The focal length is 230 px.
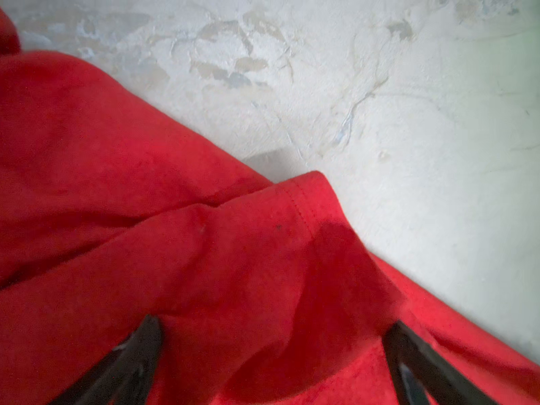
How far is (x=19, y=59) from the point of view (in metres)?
0.10

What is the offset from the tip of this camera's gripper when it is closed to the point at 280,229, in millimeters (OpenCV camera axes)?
(5, -36, 15)

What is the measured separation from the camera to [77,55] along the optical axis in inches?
4.23

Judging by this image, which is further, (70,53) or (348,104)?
(348,104)

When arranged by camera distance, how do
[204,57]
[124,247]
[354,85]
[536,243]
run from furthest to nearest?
[536,243], [354,85], [204,57], [124,247]

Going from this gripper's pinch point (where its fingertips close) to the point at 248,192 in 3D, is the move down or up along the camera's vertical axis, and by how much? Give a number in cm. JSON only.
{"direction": "up", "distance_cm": 5.3}

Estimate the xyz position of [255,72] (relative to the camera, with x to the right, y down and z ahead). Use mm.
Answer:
(-8, -70, 128)

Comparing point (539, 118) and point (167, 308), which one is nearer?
point (167, 308)

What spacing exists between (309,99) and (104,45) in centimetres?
11.0

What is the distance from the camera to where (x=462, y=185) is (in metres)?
0.16

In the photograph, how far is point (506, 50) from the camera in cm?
18.6

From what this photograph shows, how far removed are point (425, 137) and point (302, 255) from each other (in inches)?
4.78

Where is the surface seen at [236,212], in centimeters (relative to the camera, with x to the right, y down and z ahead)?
(-1.6, 0.4, 10.8)

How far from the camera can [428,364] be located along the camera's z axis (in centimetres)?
6.9

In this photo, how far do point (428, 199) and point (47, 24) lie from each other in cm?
22.9

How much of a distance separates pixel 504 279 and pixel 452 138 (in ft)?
0.33

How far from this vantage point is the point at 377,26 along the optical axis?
15.4 centimetres

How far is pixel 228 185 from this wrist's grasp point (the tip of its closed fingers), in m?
0.06

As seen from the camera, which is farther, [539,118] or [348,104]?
[539,118]

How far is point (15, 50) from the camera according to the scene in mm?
101

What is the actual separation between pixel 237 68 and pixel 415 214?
139 millimetres

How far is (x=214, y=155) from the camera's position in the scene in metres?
0.11

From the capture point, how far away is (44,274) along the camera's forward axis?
0.09 meters

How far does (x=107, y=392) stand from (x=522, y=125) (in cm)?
29.9

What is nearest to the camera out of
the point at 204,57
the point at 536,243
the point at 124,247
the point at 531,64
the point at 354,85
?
the point at 124,247

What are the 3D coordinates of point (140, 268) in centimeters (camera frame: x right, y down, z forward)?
(-5.5, 2.6, 9.7)

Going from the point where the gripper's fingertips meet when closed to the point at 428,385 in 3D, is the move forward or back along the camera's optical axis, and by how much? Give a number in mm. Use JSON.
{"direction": "back", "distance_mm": 27}
